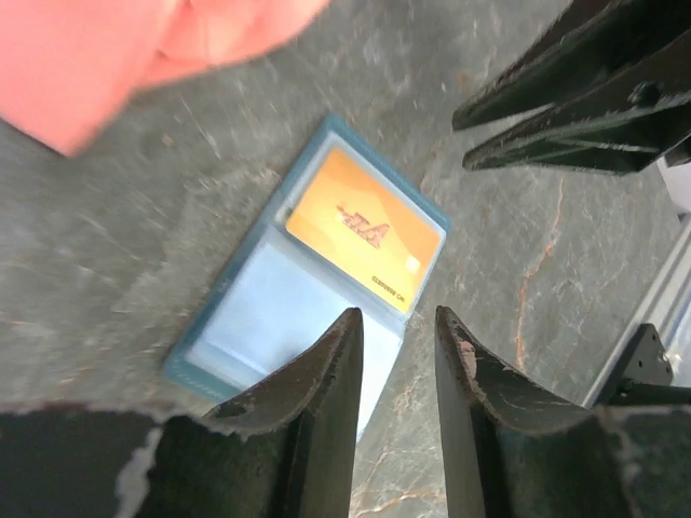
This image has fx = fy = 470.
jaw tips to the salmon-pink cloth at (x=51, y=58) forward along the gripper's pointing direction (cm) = 9.4
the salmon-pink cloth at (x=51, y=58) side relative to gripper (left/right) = left
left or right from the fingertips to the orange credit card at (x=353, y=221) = left
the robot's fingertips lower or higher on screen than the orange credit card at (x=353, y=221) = lower
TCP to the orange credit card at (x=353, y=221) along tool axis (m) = 0.095
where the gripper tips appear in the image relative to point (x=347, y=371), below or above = above
